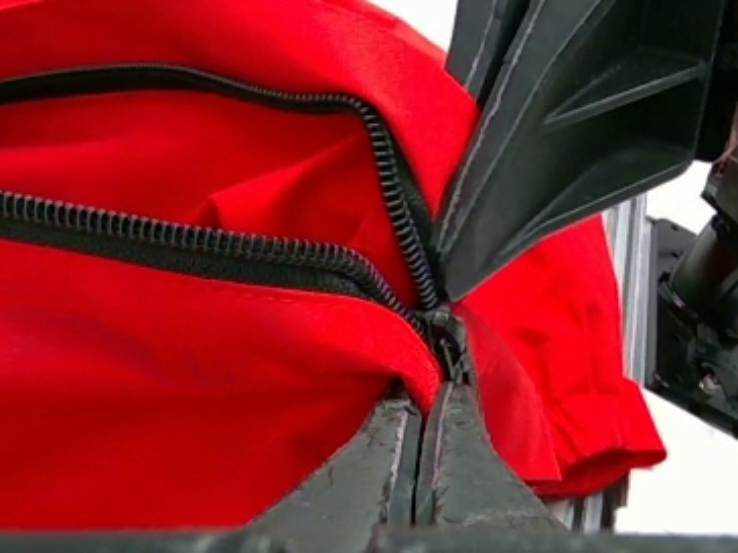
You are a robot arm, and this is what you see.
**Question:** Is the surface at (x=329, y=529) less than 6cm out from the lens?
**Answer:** no

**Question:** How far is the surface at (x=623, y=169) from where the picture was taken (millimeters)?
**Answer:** 178mm

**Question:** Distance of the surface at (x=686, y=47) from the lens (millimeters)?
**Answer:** 168mm

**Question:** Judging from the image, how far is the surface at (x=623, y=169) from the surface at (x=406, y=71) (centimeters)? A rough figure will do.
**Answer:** 6cm

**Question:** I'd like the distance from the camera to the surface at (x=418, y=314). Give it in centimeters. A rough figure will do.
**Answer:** 14cm

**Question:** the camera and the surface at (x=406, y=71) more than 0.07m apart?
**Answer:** yes

